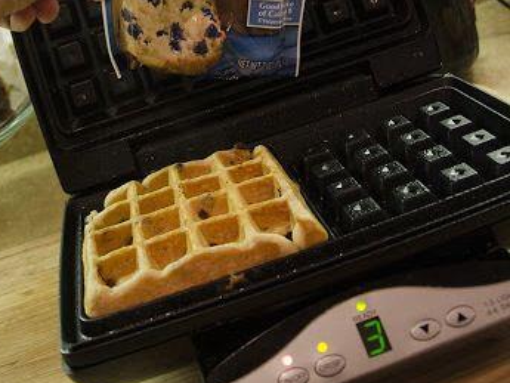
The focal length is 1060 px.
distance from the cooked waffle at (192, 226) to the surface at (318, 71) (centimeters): 12.8
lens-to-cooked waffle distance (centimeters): 52.0
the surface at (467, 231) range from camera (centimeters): 47.3
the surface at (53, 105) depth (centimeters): 59.2
